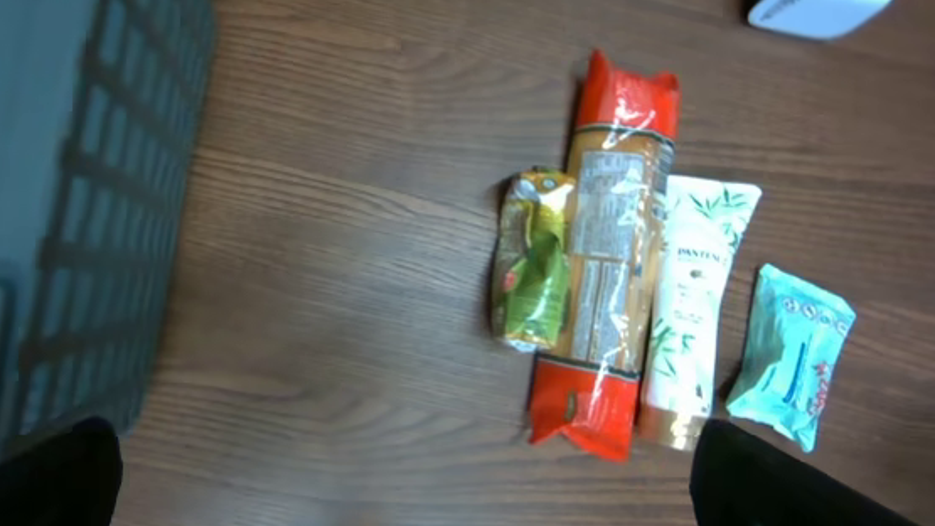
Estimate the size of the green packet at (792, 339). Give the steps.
Actual span ≈ 12.1 cm
Opposite edges: (766, 423), (811, 283)
Span in the image = √((811 − 766)² + (423 − 283)²) = 147 px
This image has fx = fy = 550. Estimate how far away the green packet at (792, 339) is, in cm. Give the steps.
Depth = focal length × actual span ÷ span in the image = 550 × 12.1 ÷ 147 = 45.3 cm
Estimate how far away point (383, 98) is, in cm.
44.0
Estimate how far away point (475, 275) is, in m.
0.436
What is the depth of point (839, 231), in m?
0.465
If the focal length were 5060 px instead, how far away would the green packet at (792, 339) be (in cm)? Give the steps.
Depth = focal length × actual span ÷ span in the image = 5060 × 12.1 ÷ 147 = 416.5 cm
